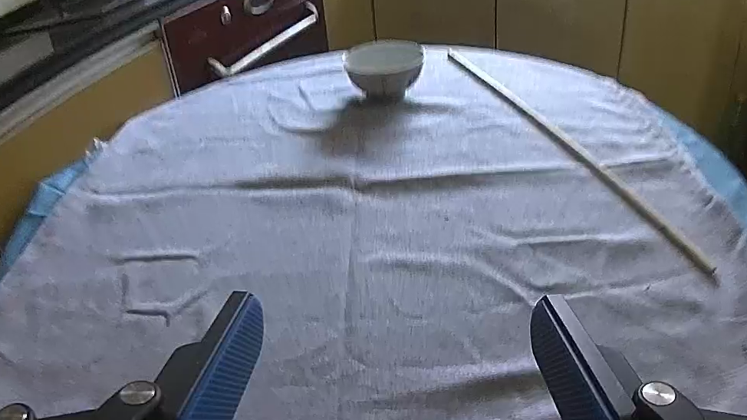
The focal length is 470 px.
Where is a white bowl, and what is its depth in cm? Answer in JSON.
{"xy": [383, 71], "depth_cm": 61.1}
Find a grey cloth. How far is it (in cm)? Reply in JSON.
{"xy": [386, 284], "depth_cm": 38.0}
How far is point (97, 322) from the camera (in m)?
0.350
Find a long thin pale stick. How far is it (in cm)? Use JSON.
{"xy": [577, 153], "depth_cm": 51.3}
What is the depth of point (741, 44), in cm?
118.9
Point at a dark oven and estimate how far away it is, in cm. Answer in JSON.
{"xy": [248, 31], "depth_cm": 93.4}
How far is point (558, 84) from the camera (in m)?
0.677
